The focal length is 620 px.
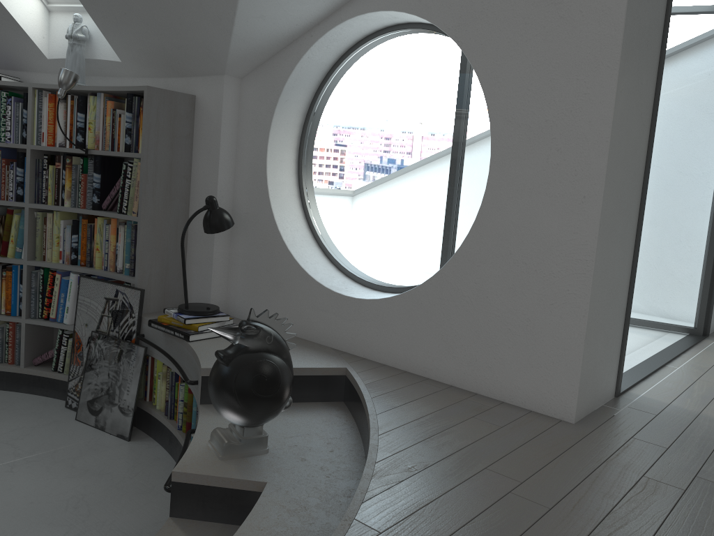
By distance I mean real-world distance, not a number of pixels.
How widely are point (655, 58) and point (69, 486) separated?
3.39 m

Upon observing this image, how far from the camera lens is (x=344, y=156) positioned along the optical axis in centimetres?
3328

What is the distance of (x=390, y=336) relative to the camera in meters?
3.12

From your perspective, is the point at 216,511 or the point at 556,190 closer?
the point at 216,511

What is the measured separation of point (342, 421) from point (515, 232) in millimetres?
1143

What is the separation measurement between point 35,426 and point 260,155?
209cm

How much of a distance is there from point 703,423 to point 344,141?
3128cm

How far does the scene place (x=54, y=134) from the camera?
13.2 ft

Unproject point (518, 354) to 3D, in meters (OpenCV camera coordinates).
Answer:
(0.70, 0.46, 2.68)

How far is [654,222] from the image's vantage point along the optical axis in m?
24.6

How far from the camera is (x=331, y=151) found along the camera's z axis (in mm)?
33156

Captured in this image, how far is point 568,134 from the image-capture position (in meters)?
2.51

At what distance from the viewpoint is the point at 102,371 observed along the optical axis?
3.75 m

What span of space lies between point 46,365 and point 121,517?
72.7 inches

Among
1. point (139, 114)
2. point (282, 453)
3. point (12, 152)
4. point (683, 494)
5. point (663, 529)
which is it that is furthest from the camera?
point (12, 152)

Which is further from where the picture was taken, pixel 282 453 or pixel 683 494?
pixel 282 453

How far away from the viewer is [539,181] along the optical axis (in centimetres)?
260

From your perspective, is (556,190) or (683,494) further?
(556,190)

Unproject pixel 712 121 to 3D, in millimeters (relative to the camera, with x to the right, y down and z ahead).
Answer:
(13569, -4888, 23561)

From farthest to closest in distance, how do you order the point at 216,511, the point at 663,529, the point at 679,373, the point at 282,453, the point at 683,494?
the point at 679,373
the point at 282,453
the point at 216,511
the point at 683,494
the point at 663,529

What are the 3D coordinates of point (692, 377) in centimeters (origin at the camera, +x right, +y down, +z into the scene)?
(185, 70, 340)

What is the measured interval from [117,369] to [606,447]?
2735 mm

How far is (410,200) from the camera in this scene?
23.3m
